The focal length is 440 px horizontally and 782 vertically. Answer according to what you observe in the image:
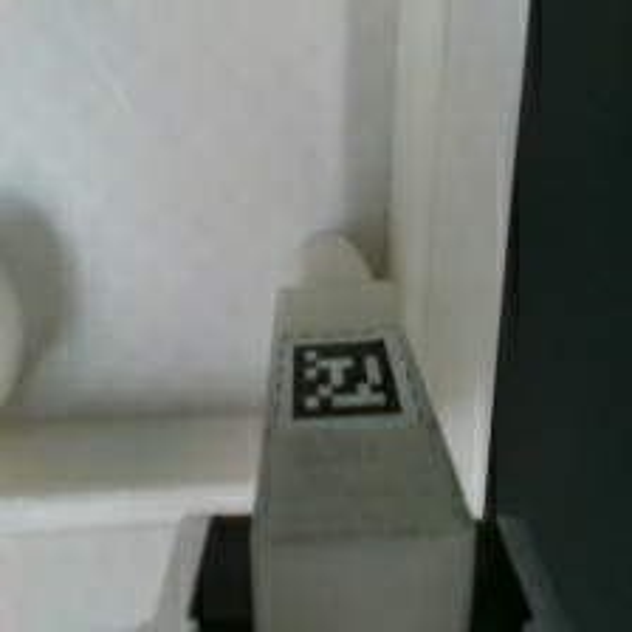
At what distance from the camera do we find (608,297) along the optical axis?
0.516 ft

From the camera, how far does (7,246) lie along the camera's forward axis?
13.7cm

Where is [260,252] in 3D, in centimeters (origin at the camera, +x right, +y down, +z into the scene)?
(-1.9, -1.1, 14.4)

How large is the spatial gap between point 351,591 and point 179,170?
0.330 feet

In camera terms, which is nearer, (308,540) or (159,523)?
(308,540)

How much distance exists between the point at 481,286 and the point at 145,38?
104 millimetres

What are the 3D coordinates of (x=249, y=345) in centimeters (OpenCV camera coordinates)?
(-2.4, 0.7, 14.9)

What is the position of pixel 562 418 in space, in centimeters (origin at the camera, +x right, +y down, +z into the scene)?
(8.9, 2.2, 16.5)

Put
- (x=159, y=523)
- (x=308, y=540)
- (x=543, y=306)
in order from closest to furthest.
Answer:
(x=308, y=540)
(x=159, y=523)
(x=543, y=306)

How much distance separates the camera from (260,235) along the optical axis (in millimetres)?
143

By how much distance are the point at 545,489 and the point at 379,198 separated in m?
0.092

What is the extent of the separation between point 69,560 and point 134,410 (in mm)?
31

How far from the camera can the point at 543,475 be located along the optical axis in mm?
168

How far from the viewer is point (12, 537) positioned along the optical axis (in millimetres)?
128

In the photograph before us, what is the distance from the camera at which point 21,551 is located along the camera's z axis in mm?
128

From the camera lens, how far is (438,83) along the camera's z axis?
0.374 ft

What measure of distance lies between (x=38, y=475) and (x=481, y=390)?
0.428 feet

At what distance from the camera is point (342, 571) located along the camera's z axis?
2.42 inches

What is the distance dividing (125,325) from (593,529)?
0.584ft

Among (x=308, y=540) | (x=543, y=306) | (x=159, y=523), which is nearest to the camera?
(x=308, y=540)

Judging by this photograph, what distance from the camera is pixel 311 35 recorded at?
0.134m

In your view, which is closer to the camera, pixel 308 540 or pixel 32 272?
pixel 308 540
